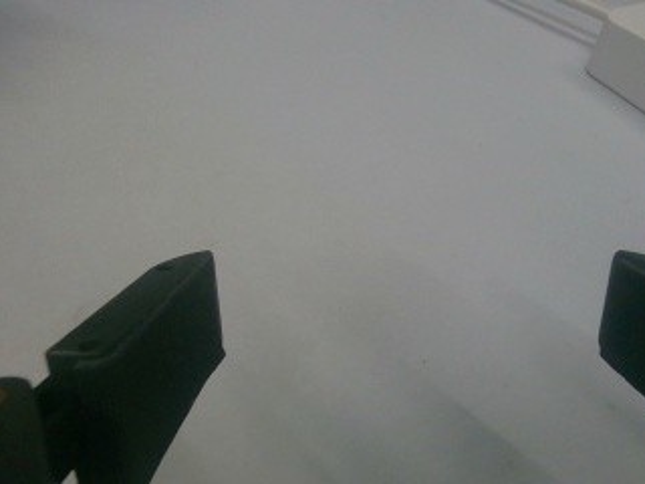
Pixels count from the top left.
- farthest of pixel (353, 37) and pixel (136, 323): Pixel (353, 37)
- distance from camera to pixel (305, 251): 6.6 inches
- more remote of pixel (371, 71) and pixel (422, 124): Pixel (371, 71)
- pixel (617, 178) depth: 7.2 inches
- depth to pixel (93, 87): 10.4 inches
